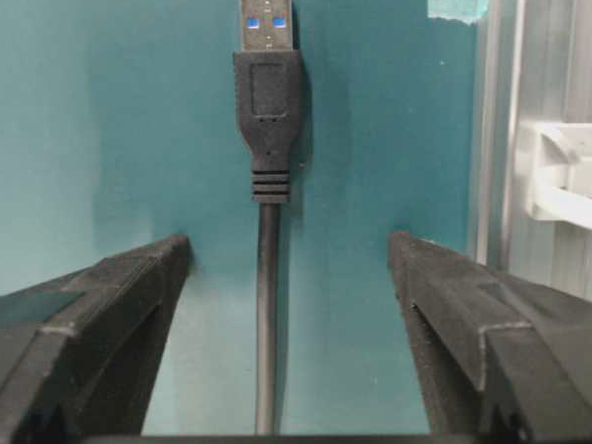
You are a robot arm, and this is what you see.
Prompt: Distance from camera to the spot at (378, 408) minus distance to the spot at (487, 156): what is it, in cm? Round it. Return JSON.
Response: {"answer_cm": 4}

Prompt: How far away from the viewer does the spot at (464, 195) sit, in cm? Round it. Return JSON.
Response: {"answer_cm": 16}

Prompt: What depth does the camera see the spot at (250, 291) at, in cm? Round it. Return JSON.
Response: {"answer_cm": 17}

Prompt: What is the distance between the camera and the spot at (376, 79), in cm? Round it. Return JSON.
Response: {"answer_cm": 15}

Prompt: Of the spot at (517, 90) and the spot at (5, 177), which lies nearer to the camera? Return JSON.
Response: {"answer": "spot at (517, 90)"}

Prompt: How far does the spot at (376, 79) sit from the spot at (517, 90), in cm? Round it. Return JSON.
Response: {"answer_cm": 4}

